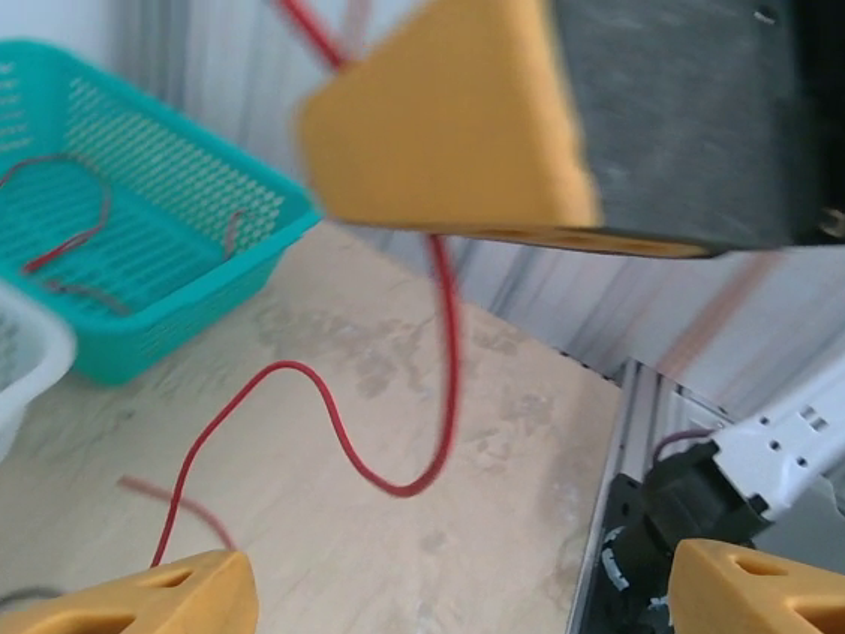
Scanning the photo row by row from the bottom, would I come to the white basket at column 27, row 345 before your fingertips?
No.
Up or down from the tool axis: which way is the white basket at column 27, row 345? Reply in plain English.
You'd move down.
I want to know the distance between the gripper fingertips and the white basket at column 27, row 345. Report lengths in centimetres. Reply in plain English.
That's about 36.5cm.
